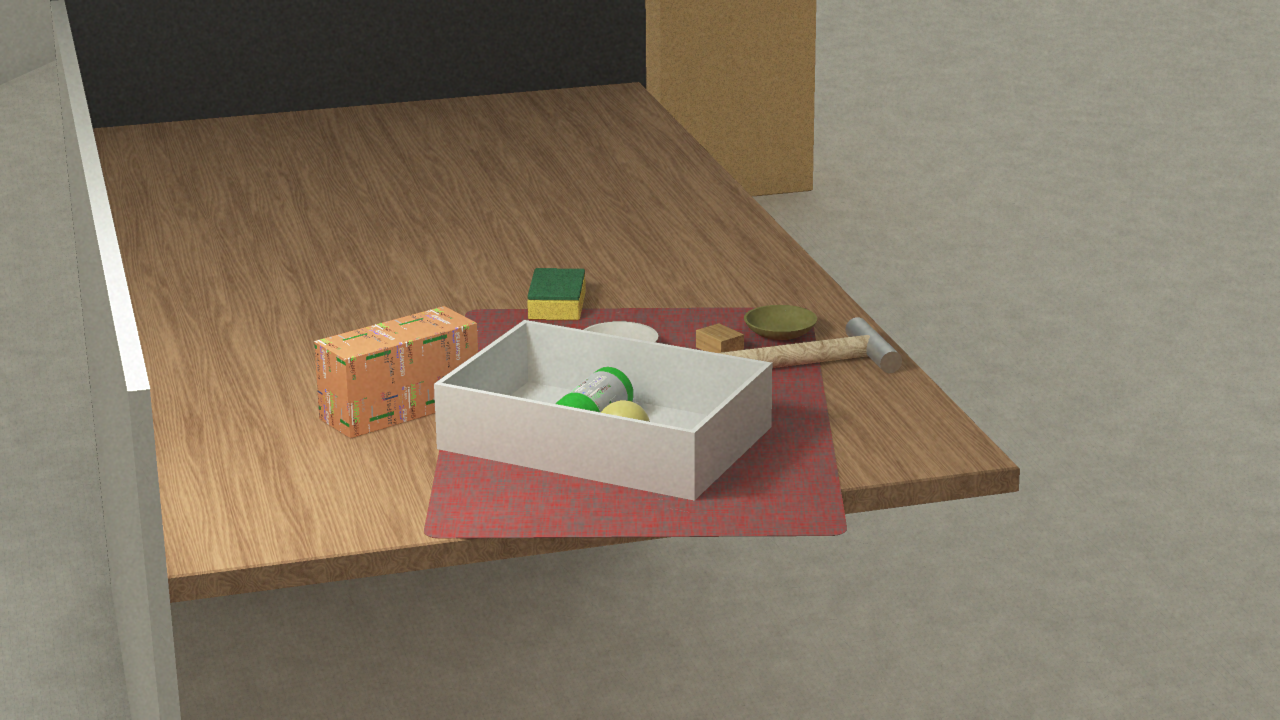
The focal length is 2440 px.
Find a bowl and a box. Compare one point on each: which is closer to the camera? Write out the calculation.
Bowl: at (780, 321), depth ≈ 290.2 cm
Box: at (389, 369), depth ≈ 261.7 cm
Compare the depths: 261.7 < 290.2
Closer to the camera: box
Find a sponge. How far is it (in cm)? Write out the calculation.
Pixel: (556, 294)
Opposite edges: (528, 294), (584, 294)
Apparent span = 584 - 528 = 56 px
True span ≈ 6.7 cm
Depth = focal length × true span / apparent span = 2440 × 6.7 / 56 = 291.9 cm
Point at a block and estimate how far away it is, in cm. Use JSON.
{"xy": [719, 339], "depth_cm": 280.8}
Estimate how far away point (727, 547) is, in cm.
405.9
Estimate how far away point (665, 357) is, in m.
2.653
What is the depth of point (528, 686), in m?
3.643
